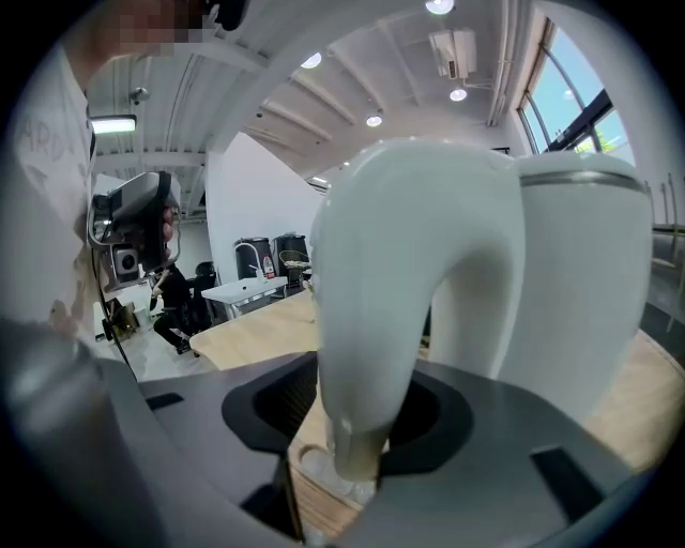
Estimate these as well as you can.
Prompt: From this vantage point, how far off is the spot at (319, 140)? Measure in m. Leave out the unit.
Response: 6.10

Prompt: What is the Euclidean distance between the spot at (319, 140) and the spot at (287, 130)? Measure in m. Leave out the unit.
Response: 1.58

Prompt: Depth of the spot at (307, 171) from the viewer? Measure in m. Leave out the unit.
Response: 7.05

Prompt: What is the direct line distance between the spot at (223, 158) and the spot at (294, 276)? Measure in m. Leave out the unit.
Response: 2.38

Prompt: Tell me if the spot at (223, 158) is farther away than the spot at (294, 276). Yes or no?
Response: No.

